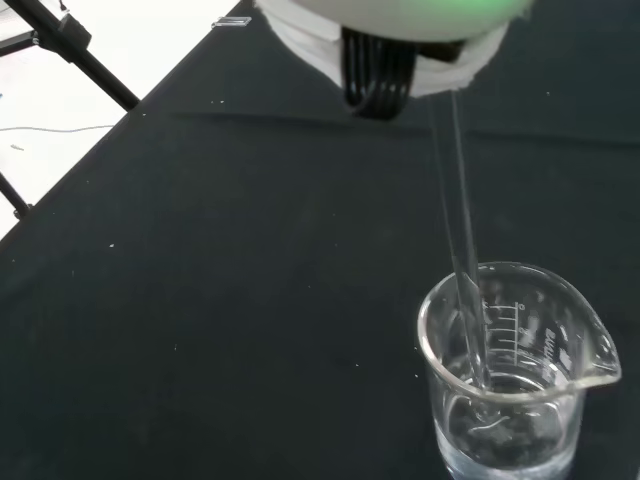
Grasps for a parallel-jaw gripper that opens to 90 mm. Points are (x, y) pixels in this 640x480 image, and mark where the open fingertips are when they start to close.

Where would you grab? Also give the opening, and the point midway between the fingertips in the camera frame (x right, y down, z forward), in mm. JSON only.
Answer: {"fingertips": [[405, 356], [632, 377]], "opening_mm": 90, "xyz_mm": [80, 53, 258]}

